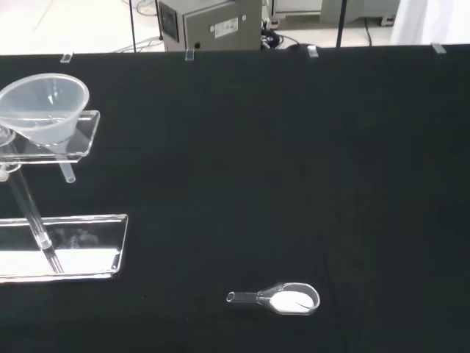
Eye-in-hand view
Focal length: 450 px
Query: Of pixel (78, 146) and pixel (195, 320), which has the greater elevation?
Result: Pixel (78, 146) is higher.
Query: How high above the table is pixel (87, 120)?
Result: Its height is 18.4cm.
